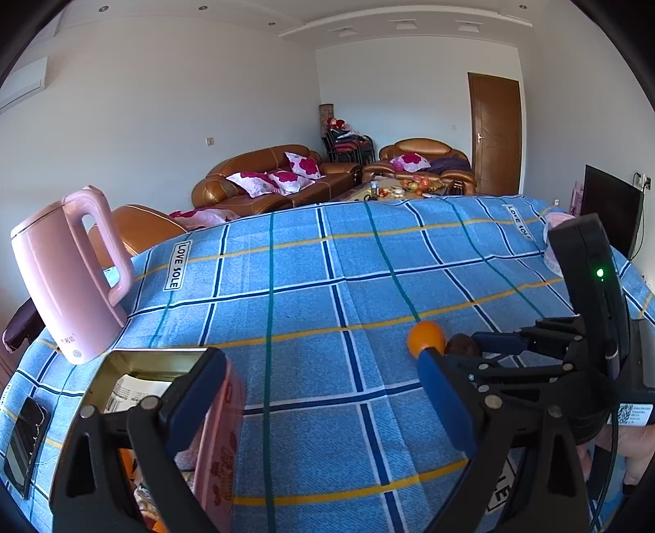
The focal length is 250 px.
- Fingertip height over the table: 8.0 centimetres.
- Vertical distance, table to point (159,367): 1.7 centimetres.
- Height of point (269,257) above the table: 2.0 centimetres.
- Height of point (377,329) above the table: 0.0 centimetres.
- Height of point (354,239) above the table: 2.4 centimetres.
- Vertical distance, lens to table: 18.3 centimetres.
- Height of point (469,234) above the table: 1.7 centimetres.
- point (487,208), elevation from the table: 4.3 centimetres.
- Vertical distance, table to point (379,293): 0.0 centimetres.
